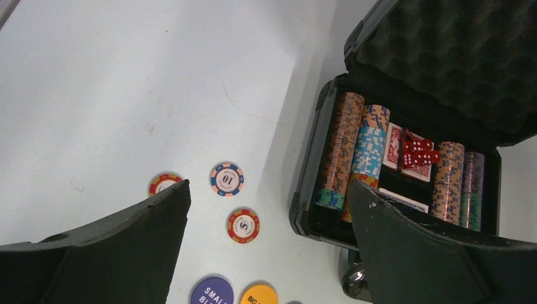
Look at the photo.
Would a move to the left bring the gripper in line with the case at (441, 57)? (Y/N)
N
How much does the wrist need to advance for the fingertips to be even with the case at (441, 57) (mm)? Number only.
225
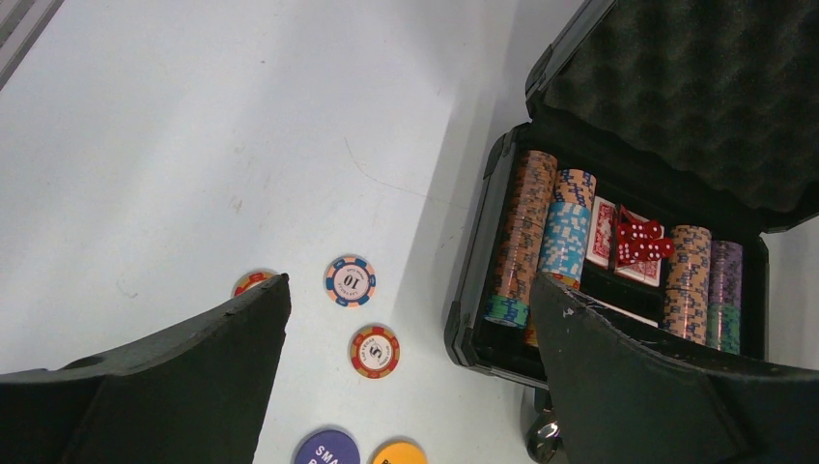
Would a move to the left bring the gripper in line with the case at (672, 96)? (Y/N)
N
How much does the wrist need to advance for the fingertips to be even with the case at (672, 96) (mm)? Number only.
226
